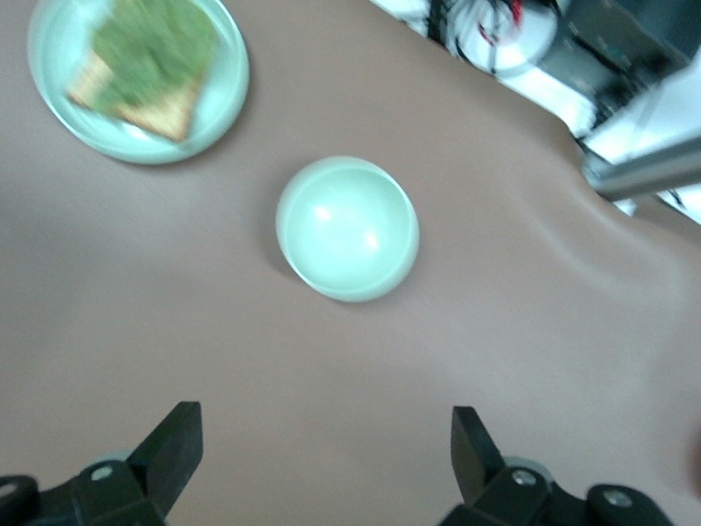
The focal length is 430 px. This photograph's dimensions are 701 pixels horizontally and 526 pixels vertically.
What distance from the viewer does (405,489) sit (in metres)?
0.443

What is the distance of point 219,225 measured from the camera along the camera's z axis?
1.221 feet

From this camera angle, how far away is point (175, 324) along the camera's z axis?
388 mm

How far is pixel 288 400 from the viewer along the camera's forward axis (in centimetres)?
41.2

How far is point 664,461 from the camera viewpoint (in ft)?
1.511

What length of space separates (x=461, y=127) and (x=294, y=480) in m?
0.378

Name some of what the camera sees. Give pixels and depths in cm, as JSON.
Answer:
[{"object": "plate", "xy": [236, 77], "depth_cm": 34.7}]

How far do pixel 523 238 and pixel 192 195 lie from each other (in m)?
0.301

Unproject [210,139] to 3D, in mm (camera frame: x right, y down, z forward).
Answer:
(-120, -108, 356)

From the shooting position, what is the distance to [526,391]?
429mm

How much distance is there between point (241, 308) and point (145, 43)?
23.3 centimetres

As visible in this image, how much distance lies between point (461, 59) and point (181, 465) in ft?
1.179

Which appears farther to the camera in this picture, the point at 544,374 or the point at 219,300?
the point at 544,374

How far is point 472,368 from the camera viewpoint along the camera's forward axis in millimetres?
419

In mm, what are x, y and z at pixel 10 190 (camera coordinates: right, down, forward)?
(-289, -65, 354)

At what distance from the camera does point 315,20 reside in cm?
34.3

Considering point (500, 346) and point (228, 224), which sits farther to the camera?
point (500, 346)
